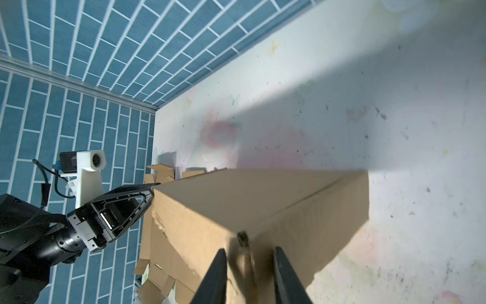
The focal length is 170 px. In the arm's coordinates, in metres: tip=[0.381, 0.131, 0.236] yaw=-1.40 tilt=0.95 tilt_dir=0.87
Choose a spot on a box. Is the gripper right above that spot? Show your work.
Box: at (302, 211)
Going straight down, the gripper lands at: (245, 257)
Offset right in the picture ≈ 0.019 m
Offset up in the picture ≈ 0.021 m
Picture right, in the arm's axes = (cos(yaw), sin(yaw)) = (cos(-1.40), sin(-1.40)) = (0.170, -0.985)
Picture up, in the arm's axes = (-sin(yaw), cos(yaw)) = (0.985, 0.170)
Move = offset right × picture right + offset up × picture up = 0.019 × (0.170, -0.985) + 0.021 × (0.985, 0.170) = (0.024, -0.015) m
New position = tip + move = (0.381, 0.131) + (0.024, -0.015) = (0.405, 0.116) m
Distance to move = √(0.024² + (-0.015)²) = 0.028 m
Lined up (within 0.02 m)? 0.028 ≥ 0.02, so no
